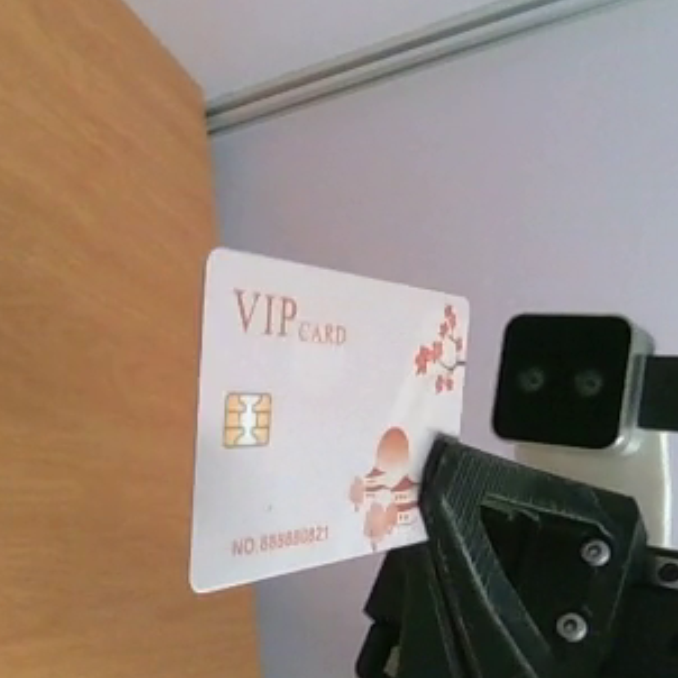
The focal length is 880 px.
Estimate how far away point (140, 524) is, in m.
0.671
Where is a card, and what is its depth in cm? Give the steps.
Pixel: (333, 369)
Edge pixels: (322, 564), (337, 272)
Apparent size = √((337 − 322)² + (564 − 272)²) = 292 px
True size ≈ 5.3 cm
Depth = focal length × true size / apparent size = 880 × 5.3 / 292 = 16.0 cm
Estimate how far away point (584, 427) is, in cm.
25.9
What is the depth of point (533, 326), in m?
0.273
